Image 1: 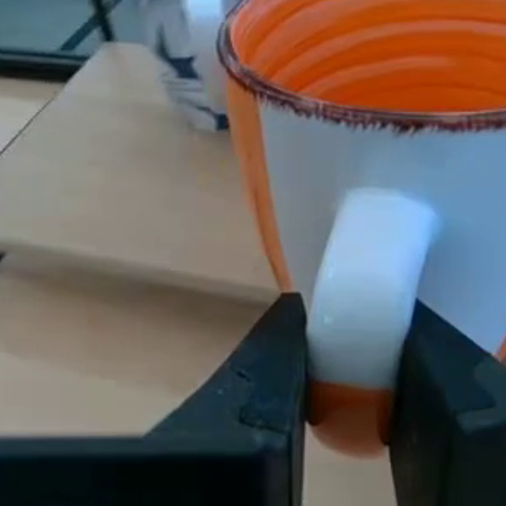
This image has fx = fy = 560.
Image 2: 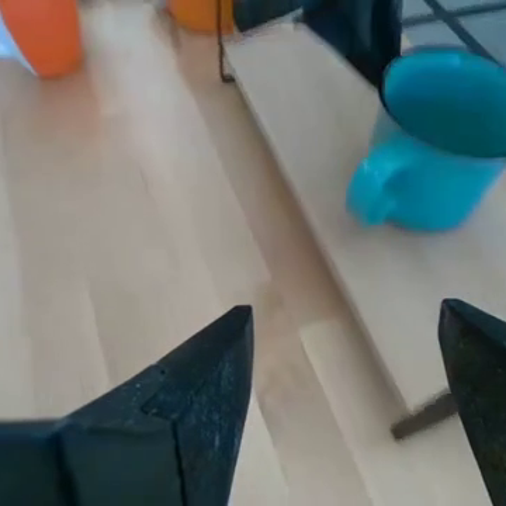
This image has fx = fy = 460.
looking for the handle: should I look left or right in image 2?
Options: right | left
right
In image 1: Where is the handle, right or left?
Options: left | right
right
